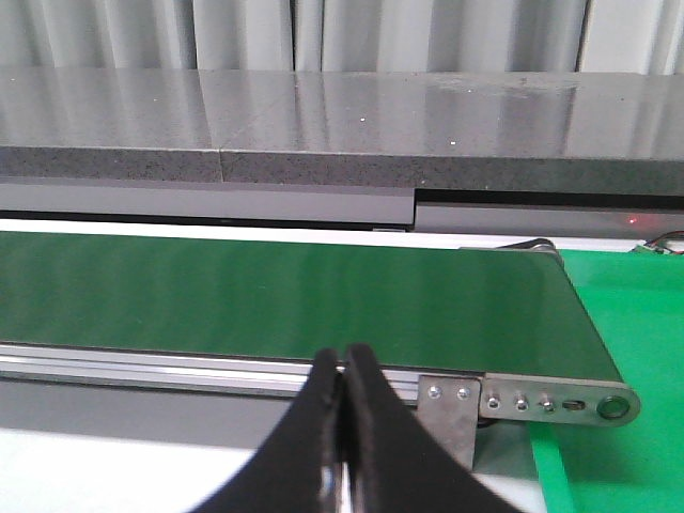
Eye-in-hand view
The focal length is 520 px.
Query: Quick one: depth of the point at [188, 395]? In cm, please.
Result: Approximately 38.3 centimetres.
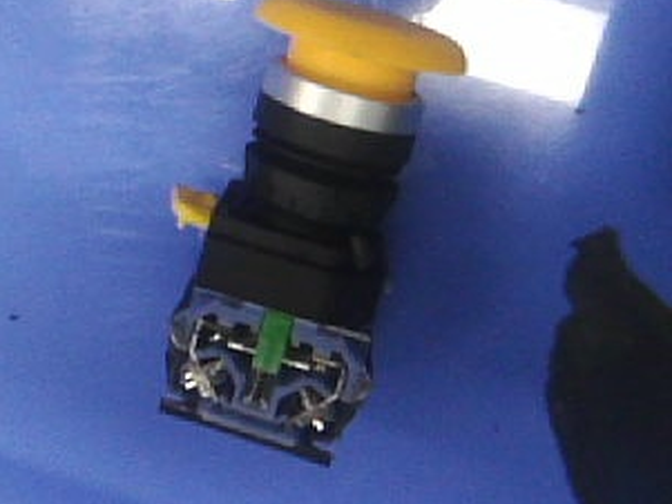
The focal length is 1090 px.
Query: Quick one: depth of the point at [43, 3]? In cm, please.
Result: Approximately 20.9 centimetres.
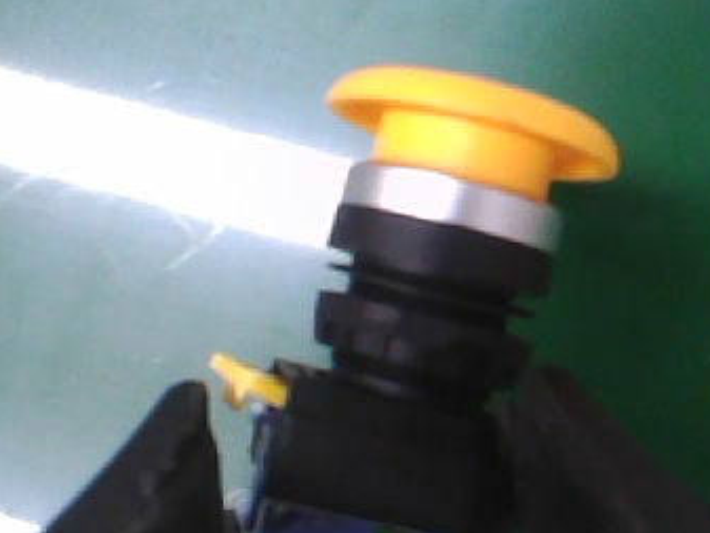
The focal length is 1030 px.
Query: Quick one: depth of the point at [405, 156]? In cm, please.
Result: Approximately 12.4 centimetres.
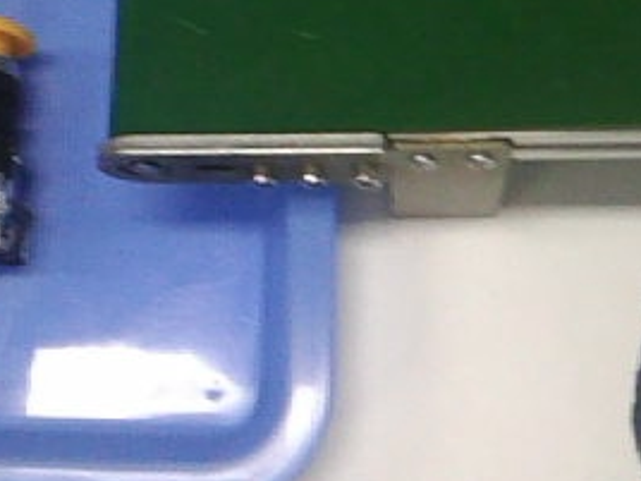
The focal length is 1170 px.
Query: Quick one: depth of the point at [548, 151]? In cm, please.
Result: Approximately 32.0 centimetres.
